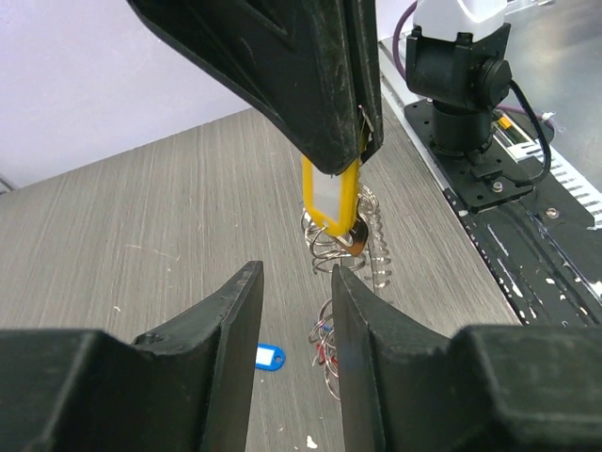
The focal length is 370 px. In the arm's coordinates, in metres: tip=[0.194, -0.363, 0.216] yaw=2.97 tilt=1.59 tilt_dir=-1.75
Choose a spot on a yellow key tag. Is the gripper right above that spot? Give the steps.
Yellow key tag: pixel (329, 195)
Spot straight below the gripper: (373, 404)
Error right in the picture ≈ 0.023 m (measured parallel to the ground, though from here the point appears left of the landing spot)
Error up in the picture ≈ 0.001 m
Picture right, in the arm's axes = (cos(yaw), sin(yaw)) = (cos(2.97), sin(2.97)) = (-0.985, 0.171)
Picture up, in the arm's axes = (-sin(yaw), cos(yaw)) = (-0.171, -0.985)
Move = error right · picture right + error up · picture up = 0.023 · (-0.985, 0.171) + 0.001 · (-0.171, -0.985) = (-0.023, 0.003) m
Goal = tip + move = (0.194, -0.363) + (-0.023, 0.003) = (0.171, -0.360) m
Length of the move = √((-0.023)² + 0.003²) = 0.023 m
Lined up (within 0.02 m)? 0.023 ≥ 0.02, so no
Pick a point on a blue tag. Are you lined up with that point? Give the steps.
Blue tag: pixel (270, 358)
Spot straight below the gripper: (373, 404)
Error right in the picture ≈ -0.089 m
Error up in the picture ≈ 0.044 m
Picture right, in the arm's axes = (cos(yaw), sin(yaw)) = (cos(2.97), sin(2.97)) = (-0.985, 0.171)
Picture up, in the arm's axes = (-sin(yaw), cos(yaw)) = (-0.171, -0.985)
Move = error right · picture right + error up · picture up = -0.089 · (-0.985, 0.171) + 0.044 · (-0.171, -0.985) = (0.080, -0.059) m
Goal = tip + move = (0.194, -0.363) + (0.080, -0.059) = (0.274, -0.422) m
Length of the move = √(0.080² + (-0.059)²) = 0.099 m
Lined up (within 0.02 m)? 0.099 ≥ 0.02, so no
